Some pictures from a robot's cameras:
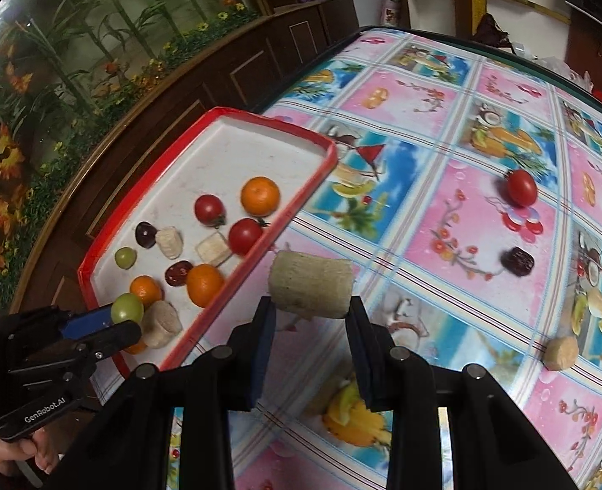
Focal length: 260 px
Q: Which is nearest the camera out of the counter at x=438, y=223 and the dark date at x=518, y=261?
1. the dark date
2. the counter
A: 1. the dark date
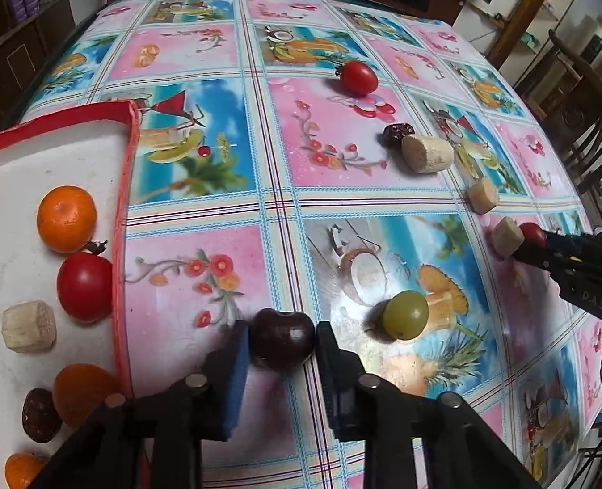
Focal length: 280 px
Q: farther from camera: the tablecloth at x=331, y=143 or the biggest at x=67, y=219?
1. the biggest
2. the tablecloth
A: 2. the tablecloth
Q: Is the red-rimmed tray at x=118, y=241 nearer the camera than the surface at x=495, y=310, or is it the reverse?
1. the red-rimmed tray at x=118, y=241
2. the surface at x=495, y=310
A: 1. the red-rimmed tray at x=118, y=241
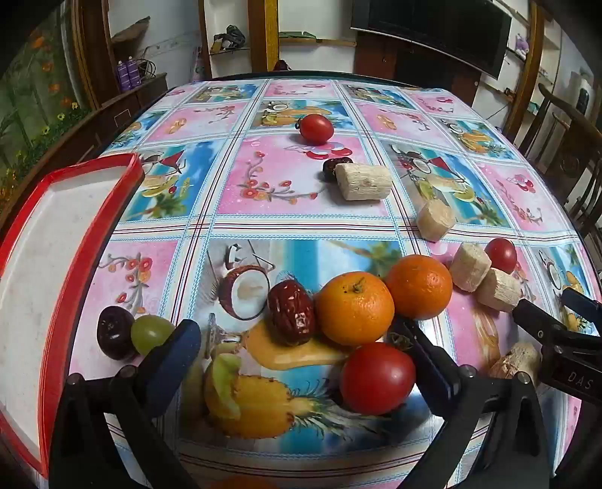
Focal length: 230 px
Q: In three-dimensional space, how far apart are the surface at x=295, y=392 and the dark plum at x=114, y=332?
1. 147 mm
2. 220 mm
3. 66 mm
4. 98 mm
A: 4. 98 mm
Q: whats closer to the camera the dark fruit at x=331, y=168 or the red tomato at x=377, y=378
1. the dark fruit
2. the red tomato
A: 2. the red tomato
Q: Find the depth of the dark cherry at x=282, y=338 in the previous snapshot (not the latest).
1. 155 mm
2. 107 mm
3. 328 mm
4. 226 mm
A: 2. 107 mm
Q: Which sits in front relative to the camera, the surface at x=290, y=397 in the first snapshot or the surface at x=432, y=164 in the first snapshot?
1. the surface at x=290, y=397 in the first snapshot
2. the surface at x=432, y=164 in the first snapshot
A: 1. the surface at x=290, y=397 in the first snapshot
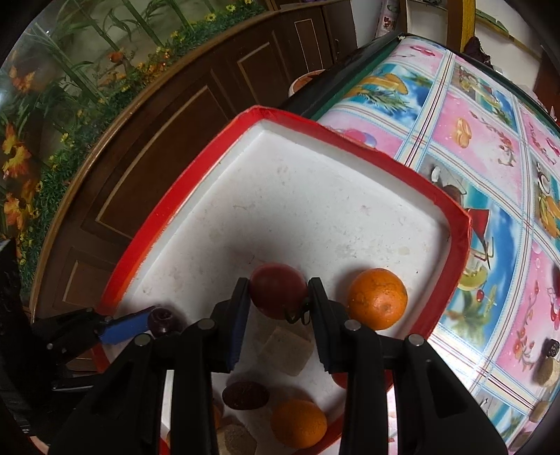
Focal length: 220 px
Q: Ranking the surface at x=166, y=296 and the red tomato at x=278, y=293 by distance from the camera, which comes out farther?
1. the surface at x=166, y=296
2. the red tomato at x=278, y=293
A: 1. the surface at x=166, y=296
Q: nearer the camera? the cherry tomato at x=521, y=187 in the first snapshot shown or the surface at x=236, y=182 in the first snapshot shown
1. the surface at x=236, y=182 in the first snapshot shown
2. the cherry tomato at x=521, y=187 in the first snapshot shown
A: 2. the cherry tomato at x=521, y=187 in the first snapshot shown
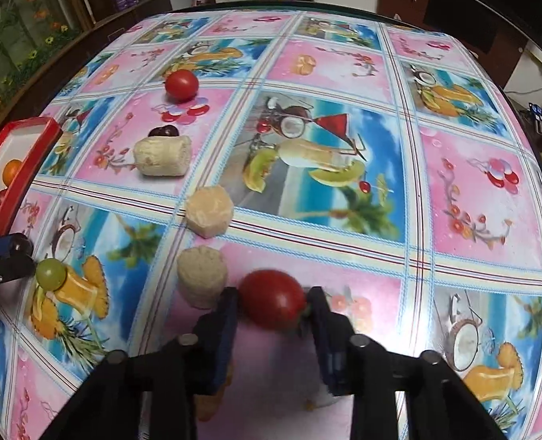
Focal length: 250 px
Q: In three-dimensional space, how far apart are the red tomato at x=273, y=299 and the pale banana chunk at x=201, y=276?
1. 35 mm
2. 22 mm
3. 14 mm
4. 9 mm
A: 1. 35 mm
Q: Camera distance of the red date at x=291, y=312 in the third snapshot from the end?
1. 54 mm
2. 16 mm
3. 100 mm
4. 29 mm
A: 3. 100 mm
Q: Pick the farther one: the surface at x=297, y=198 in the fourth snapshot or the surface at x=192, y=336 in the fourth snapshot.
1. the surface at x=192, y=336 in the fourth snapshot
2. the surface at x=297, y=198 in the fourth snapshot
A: 2. the surface at x=297, y=198 in the fourth snapshot
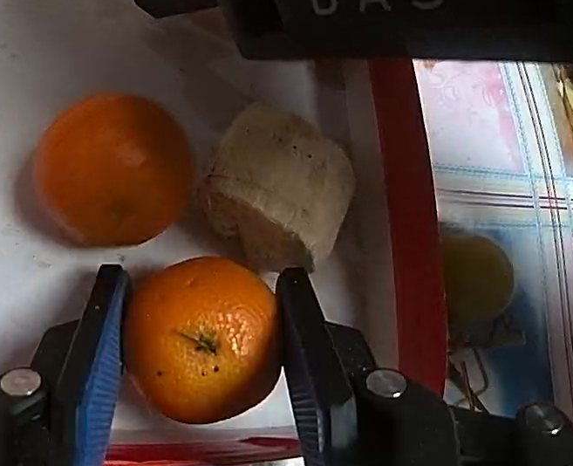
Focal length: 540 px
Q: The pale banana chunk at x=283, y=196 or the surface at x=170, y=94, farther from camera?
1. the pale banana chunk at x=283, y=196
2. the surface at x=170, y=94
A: 2. the surface at x=170, y=94
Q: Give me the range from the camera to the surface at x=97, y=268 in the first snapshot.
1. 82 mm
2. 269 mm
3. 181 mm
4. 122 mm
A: 2. 269 mm
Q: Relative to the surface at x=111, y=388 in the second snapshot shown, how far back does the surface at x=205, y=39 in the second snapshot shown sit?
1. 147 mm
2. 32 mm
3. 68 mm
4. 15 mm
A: 1. 147 mm
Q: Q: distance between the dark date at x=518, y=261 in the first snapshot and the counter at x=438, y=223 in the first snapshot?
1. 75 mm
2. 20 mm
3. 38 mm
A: 1. 75 mm
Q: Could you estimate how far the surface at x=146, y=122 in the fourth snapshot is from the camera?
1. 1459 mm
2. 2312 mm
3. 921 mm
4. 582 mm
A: 4. 582 mm
